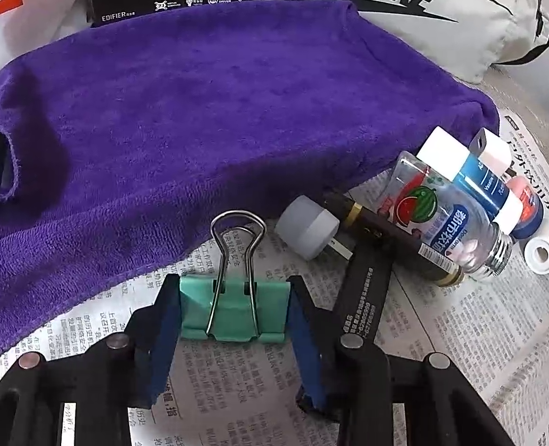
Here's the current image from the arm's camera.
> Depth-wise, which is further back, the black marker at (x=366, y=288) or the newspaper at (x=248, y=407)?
The black marker
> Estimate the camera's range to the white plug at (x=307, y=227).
12.6 cm
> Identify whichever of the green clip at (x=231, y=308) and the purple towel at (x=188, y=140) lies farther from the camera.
The purple towel
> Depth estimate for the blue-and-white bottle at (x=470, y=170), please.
14.5 cm
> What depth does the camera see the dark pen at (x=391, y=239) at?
12.9 cm
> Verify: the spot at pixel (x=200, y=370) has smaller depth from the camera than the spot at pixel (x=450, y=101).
Yes
